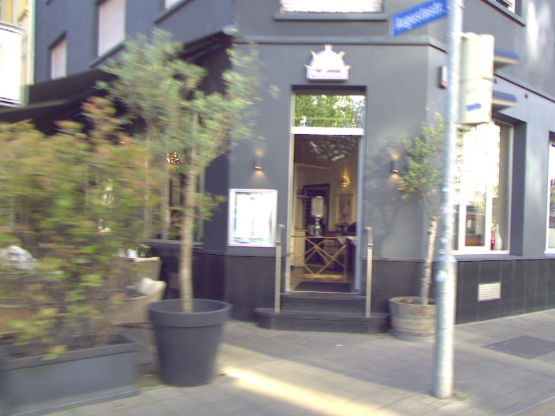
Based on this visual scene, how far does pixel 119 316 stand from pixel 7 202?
1807 millimetres

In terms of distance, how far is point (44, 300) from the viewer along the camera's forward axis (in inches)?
146

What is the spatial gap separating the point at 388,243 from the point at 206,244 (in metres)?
2.76

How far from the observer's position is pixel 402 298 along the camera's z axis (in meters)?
6.86

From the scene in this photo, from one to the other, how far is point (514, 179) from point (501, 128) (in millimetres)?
1016

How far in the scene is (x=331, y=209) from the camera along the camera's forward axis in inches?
514

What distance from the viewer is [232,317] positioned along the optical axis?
728 centimetres

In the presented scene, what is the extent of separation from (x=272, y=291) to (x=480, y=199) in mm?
4900

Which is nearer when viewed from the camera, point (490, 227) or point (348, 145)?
point (490, 227)

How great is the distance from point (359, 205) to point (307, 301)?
62.2 inches

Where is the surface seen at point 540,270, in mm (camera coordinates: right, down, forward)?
(4875, 1118, 9083)

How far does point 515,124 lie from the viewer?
359 inches

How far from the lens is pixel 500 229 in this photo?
933 centimetres

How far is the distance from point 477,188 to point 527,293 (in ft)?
7.16

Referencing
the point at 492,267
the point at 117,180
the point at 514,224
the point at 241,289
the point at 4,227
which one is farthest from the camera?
the point at 514,224

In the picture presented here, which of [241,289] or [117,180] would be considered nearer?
[117,180]

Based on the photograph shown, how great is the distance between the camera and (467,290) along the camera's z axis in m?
7.56

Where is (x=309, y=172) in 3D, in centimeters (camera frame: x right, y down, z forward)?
(89, -92, 1377)

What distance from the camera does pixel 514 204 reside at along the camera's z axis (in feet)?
29.8

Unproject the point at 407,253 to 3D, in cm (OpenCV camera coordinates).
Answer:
(184, 62, 705)

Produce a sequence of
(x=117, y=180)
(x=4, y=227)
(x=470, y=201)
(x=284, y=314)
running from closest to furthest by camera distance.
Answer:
(x=4, y=227), (x=117, y=180), (x=284, y=314), (x=470, y=201)

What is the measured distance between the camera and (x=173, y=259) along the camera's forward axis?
28.5 feet

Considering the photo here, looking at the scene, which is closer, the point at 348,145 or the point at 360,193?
the point at 360,193
